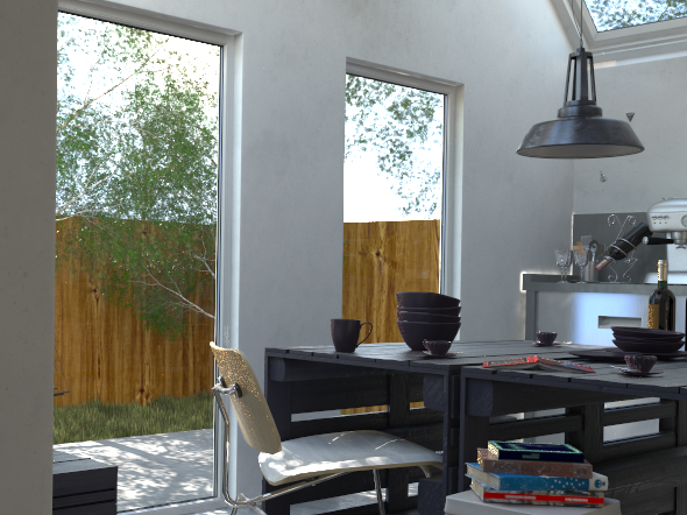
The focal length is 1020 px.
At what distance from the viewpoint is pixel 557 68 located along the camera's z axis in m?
6.56

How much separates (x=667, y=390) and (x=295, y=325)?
2343mm

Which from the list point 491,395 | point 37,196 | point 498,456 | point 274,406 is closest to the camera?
point 37,196

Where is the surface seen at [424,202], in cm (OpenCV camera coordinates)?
(43, -30, 568)

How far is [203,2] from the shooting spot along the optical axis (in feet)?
14.4

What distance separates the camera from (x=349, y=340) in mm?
3505

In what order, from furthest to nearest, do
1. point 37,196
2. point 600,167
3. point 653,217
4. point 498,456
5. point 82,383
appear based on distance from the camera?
point 600,167, point 653,217, point 82,383, point 498,456, point 37,196

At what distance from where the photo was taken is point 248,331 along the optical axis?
4.58 meters

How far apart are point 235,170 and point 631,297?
2.46m

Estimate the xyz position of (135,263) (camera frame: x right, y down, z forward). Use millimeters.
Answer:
(-868, 25, 4208)

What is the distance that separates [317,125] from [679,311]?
2.19m

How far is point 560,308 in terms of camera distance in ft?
20.1

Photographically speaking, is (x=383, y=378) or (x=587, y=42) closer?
(x=383, y=378)

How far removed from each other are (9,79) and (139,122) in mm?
2587

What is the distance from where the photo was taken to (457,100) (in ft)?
19.2

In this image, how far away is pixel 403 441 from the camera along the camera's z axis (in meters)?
3.49

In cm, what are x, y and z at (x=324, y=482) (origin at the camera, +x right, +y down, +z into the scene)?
(-8, 84, 384)

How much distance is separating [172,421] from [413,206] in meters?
1.94

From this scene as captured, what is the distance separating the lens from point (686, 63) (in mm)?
6290

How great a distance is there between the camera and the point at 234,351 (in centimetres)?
310

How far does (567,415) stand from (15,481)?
91.6 inches

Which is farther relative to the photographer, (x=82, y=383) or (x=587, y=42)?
(x=587, y=42)

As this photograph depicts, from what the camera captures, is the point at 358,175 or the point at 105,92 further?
the point at 358,175
